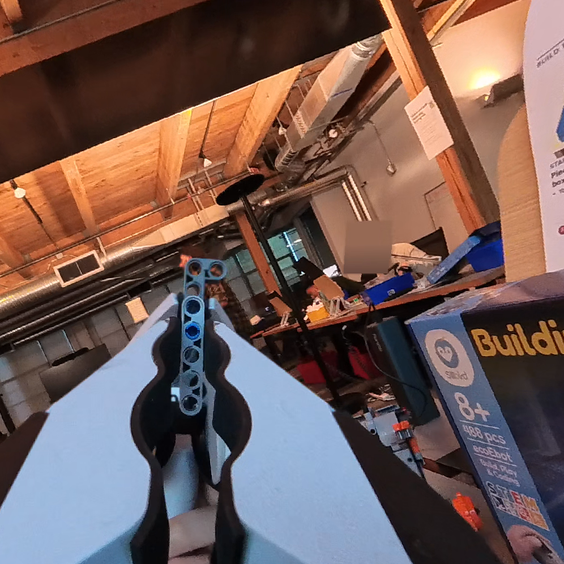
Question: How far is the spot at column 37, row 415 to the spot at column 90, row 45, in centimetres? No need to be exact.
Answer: 355 cm

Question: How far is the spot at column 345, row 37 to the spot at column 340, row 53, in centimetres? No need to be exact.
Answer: 119 cm

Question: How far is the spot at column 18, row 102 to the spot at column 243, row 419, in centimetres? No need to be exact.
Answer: 333 cm

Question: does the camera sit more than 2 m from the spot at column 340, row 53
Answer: yes

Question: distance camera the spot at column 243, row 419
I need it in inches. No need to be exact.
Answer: I'd estimate 4 in.

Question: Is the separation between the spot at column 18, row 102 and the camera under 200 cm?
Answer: no

